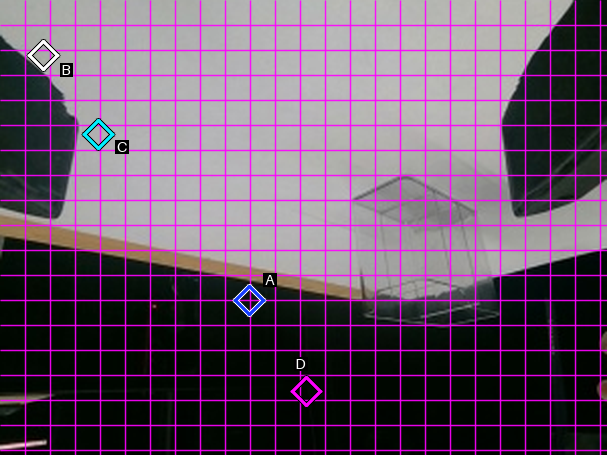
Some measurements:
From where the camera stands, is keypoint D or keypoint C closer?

keypoint C

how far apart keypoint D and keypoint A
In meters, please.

about 0.416m

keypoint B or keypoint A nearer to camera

keypoint B

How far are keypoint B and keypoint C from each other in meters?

about 0.066m

